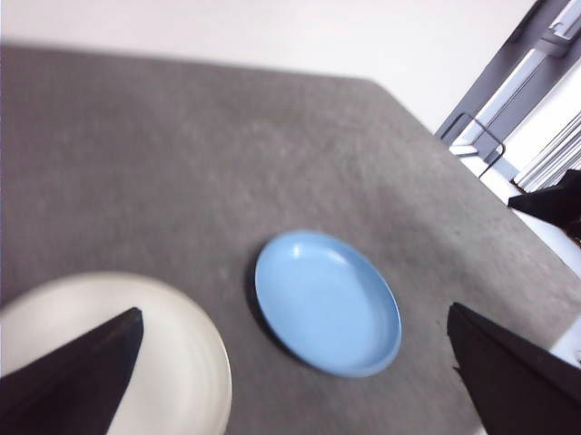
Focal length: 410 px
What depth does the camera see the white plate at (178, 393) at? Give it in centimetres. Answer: About 37.3 cm
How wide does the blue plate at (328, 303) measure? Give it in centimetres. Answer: About 20.1 cm
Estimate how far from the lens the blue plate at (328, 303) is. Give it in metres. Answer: About 0.524 m
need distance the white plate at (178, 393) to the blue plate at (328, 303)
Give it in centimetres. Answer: About 21.6 cm
